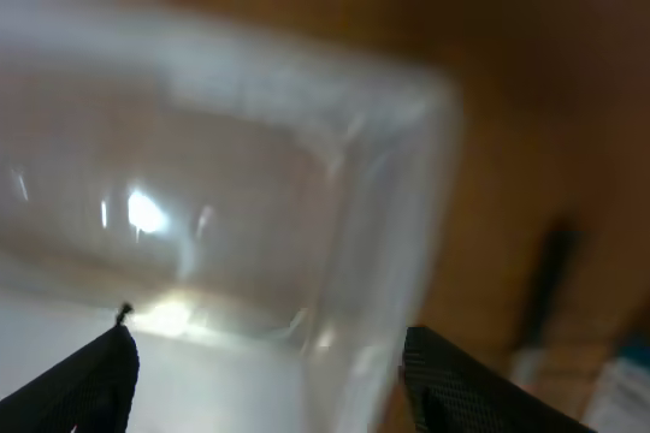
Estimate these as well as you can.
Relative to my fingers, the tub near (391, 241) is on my right.
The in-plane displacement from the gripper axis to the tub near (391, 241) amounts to 0.080 meters to the right and 0.050 meters down.
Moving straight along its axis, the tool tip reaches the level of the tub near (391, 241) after 0.152 meters.
